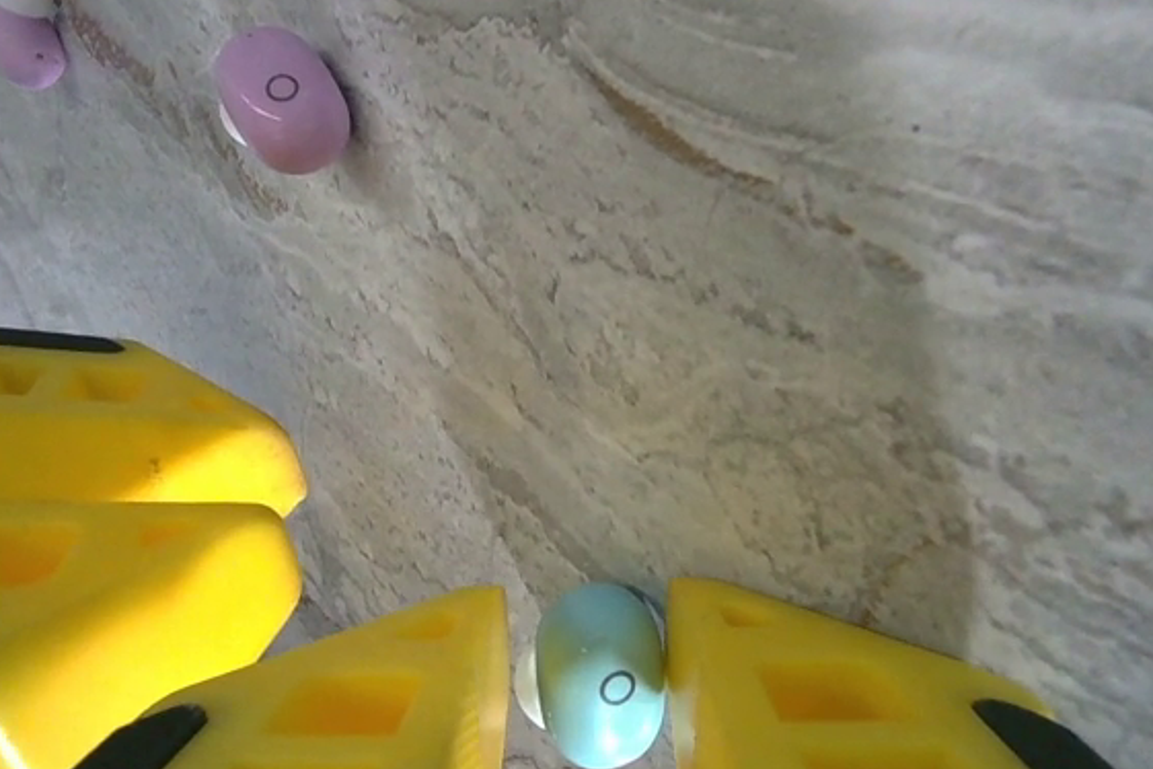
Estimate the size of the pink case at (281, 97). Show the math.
Physical size ≈ 2.0 cm
Edges: (245, 34), (321, 168)
Size in the image = √((321 − 245)² + (168 − 34)²) = 154 px
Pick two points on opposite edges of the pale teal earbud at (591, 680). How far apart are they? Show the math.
Physical size ≈ 2.0 cm
Edges: (591, 584), (591, 767)
Size in the image = 767 − 584 = 183 px
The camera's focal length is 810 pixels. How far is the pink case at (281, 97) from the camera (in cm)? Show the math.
Distance from the camera = focal length × physical size / size in the image = 810 × 2.0 / 154 = 10.5 cm
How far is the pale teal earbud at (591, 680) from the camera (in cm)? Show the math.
Distance from the camera = focal length × physical size / size in the image = 810 × 2.0 / 183 = 8.9 cm
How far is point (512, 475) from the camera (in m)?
0.112
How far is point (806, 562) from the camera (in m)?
0.080
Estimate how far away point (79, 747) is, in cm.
8.2
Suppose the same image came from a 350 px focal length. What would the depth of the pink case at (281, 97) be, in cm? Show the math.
Distance from the camera = focal length × physical size / size in the image = 350 × 2.0 / 154 = 4.5 cm
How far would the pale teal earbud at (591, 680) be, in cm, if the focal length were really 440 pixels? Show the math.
Distance from the camera = focal length × physical size / size in the image = 440 × 2.0 / 183 = 4.8 cm
